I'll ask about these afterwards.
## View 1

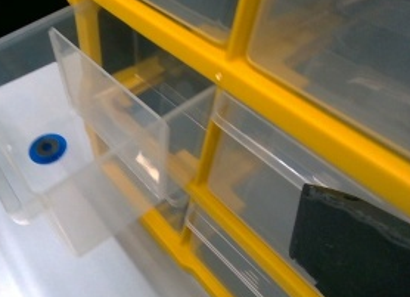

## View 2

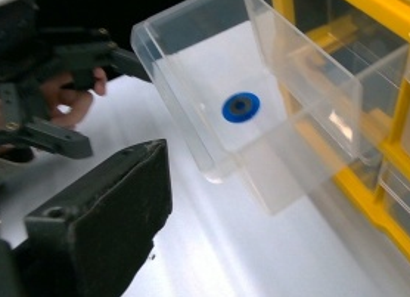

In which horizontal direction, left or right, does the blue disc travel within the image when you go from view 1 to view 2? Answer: right
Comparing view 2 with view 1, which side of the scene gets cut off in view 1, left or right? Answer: left
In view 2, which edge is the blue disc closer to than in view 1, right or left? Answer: right
